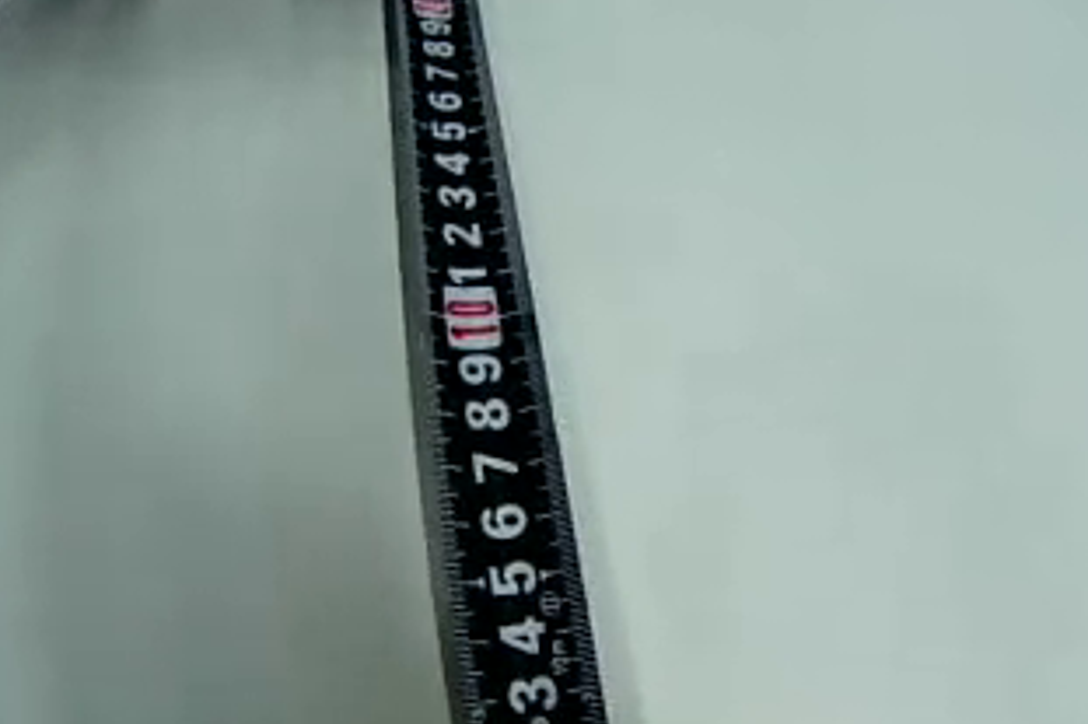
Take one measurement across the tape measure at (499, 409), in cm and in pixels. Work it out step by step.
True span ~ 2.4 cm
Edge pixels: (418, 424), (545, 401)
Span in pixels = sqrt((545 - 418)**2 + (424 - 401)**2) = 129 px
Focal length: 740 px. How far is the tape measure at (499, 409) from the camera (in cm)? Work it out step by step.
Distance from the camera = focal length * true span / span in pixels = 740 * 2.4 / 129 = 13.8 cm
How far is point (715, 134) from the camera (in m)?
0.162
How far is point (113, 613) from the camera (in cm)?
13.5
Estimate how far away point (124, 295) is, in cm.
15.5
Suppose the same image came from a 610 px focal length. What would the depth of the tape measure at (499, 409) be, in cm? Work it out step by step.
Distance from the camera = focal length * true span / span in pixels = 610 * 2.4 / 129 = 11.3 cm
